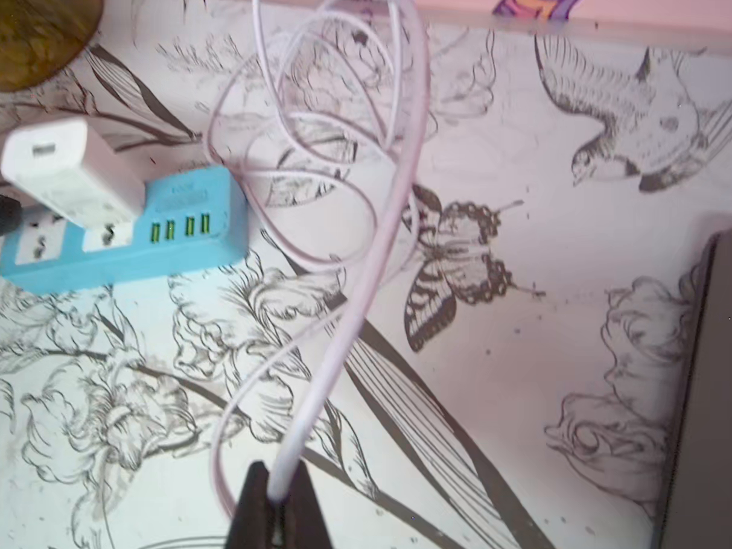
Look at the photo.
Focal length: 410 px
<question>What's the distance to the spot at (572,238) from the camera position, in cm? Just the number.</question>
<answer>23.3</answer>
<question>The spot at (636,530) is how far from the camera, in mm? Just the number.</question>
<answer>188</answer>
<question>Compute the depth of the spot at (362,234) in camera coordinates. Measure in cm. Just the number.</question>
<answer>24.0</answer>
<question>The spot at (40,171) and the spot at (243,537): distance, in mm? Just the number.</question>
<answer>191</answer>
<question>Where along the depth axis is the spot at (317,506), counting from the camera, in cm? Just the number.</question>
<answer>8.1</answer>
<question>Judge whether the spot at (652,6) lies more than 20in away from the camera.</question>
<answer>nope</answer>
